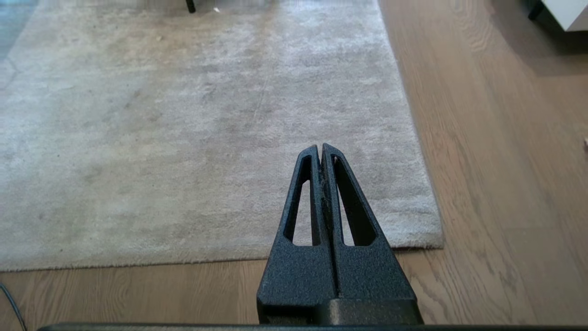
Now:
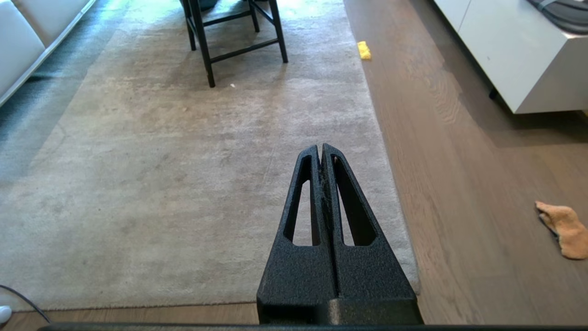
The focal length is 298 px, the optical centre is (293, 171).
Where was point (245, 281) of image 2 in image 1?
[232, 235]
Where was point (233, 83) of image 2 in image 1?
[217, 8]
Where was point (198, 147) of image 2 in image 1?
[175, 82]
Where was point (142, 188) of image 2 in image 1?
[109, 130]
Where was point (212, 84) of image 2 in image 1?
[192, 9]
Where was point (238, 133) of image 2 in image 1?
[223, 65]
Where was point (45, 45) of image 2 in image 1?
out of view
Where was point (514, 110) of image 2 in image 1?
[566, 27]
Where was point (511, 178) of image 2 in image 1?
[555, 112]
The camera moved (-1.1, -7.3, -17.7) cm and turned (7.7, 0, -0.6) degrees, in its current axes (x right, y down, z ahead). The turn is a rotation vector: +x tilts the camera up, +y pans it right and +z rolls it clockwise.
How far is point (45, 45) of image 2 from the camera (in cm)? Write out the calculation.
In image 1: out of view, so can't triangulate
Depth by eye ≈ 147.9 cm
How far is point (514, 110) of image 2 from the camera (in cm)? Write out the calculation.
In image 1: (566, 27)
Lens distortion: small
With the camera's turn undone = (566, 27) rotated by (-7.7, 0, 0.6) degrees = (553, 76)
Parallax in x = 553 - 514 = 39 px
Pixels from centre = 553 - 293 = 260 px
Depth = (focal length * move right - pixels from centre * move ahead) / parallax = (298 * (-1.1) - 260 * (-17.7)) / 39 = (-327.8 - (-4602)) / 39 = 4274.2 / 39 = 109.6 cm
